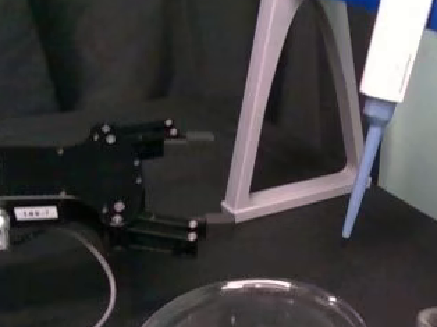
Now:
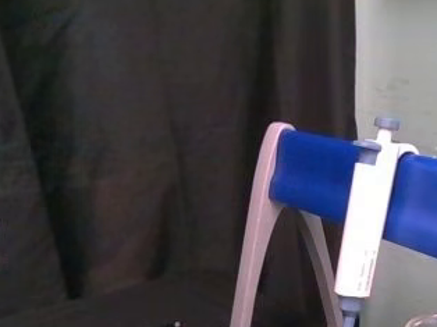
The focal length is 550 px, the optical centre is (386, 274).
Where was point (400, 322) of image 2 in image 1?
[423, 178]
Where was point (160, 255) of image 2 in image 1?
[162, 72]
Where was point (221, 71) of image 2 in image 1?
out of view
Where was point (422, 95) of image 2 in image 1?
out of view
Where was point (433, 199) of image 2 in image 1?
out of view
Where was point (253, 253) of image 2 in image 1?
[264, 55]
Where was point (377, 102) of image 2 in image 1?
out of view
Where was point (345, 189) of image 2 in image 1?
out of view
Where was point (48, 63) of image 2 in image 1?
out of view
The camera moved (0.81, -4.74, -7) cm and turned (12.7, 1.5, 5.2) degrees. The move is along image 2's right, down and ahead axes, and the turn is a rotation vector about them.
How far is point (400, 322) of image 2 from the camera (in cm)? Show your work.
Match in image 1: (423, 178)
Lens distortion: small
Without the rotation = (423, 178) rotated by (-12.7, -1.5, -5.2) degrees = (405, 299)
Disparity in y = 299 - 322 = -23 px
Pixels from centre = 299 - 274 = 25 px
Depth = (focal length * move down - pixels from centre * move ahead) / disparity = (550 * (-4.74) - 25 * (-7)) / (-23) = (-2607 - (-175)) / (-23) = -2432 / (-23) = 105.7 cm
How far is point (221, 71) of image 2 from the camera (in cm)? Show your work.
Match in image 1: out of view, so can't triangulate
Depth ~ 80.1 cm
